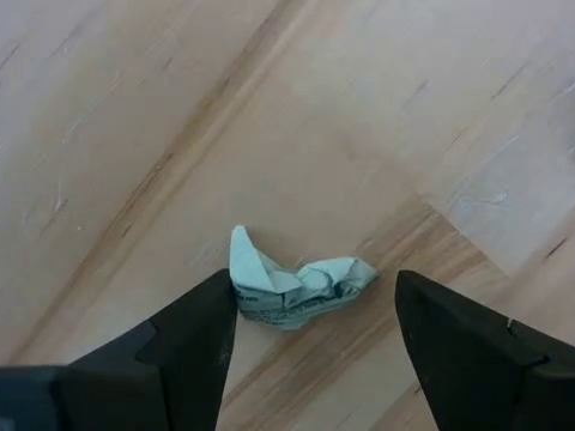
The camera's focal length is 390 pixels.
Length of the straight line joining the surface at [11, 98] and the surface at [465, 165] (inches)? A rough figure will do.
5 in.
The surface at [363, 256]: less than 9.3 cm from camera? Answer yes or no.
No.
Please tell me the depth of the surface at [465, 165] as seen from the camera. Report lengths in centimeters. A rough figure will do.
11 cm.
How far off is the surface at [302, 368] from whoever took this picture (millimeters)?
125 mm.
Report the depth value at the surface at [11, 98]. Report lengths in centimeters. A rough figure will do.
10 cm.
